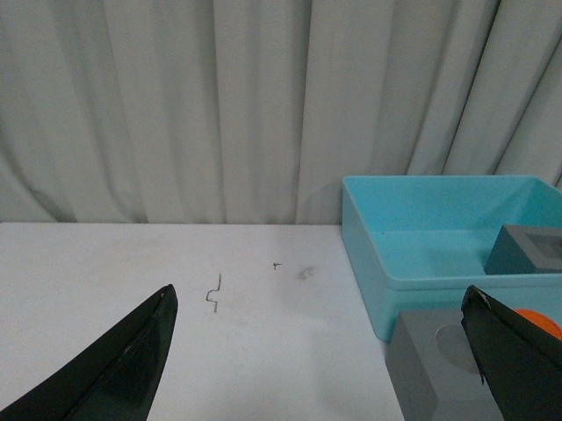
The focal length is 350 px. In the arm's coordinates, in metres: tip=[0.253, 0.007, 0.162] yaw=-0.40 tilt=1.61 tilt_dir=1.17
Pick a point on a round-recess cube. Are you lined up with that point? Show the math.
Round-recess cube: pixel (435, 364)
Spot straight below the gripper: below the image
Error right in the image: about 0.122 m
Error up in the image: about 0.112 m
Image right, in the arm's axes = (cos(yaw), sin(yaw)) = (cos(-0.40), sin(-0.40)) = (0.921, -0.389)
Image up, in the arm's axes = (-sin(yaw), cos(yaw)) = (0.389, 0.921)
Move = error right * image right + error up * image up = 0.122 * (0.921, -0.389) + 0.112 * (0.389, 0.921) = (0.156, 0.056) m
New position = tip + move = (0.253, 0.007) + (0.156, 0.056) = (0.409, 0.063) m
Distance to move = sqrt(0.156^2 + 0.056^2) = 0.166 m
Lined up (within 0.02 m)? 0.166 >= 0.02, so no
